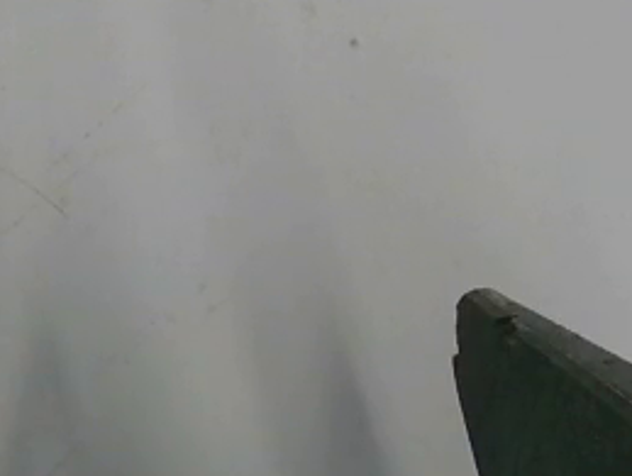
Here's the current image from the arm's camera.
* **measured depth of the spot at (x=396, y=323):** 223 mm
* **camera proximity the spot at (x=57, y=318) vs the spot at (x=357, y=101):** the spot at (x=57, y=318)
* **distance camera to the spot at (x=323, y=316):** 222 mm
